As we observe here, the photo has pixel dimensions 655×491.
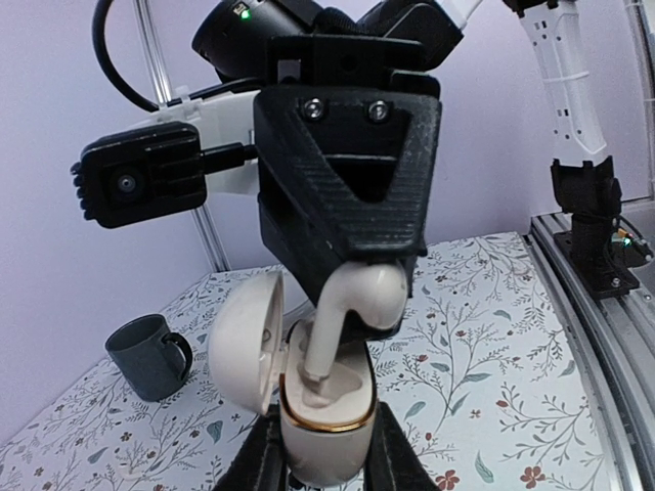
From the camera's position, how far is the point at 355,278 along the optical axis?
68mm

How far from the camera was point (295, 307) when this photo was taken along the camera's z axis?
1.586 ft

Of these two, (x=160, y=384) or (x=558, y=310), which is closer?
(x=558, y=310)

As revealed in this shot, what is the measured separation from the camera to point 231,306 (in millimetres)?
73

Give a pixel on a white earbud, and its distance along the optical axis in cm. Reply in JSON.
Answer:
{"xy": [358, 297], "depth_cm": 6.8}

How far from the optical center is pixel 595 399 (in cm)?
21.1

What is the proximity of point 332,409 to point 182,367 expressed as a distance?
41.1 cm

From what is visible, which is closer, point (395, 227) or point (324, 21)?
point (395, 227)

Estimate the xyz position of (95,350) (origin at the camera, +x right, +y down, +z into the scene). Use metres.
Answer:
(-0.420, 0.201, 0.525)

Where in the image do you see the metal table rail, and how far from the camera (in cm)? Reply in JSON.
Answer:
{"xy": [604, 339], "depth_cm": 26.5}

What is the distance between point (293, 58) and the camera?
0.397 feet

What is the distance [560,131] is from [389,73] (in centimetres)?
34.0

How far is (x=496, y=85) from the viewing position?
21.12 inches

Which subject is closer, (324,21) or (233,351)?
(233,351)

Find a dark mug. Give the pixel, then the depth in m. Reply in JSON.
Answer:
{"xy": [148, 353], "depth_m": 0.364}

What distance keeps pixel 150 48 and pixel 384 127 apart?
86.8 cm

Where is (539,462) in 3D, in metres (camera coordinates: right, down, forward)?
(0.156, 0.161, 0.184)

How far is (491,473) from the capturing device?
0.638 feet

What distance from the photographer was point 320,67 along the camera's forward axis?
0.12m

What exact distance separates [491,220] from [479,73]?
0.28 meters
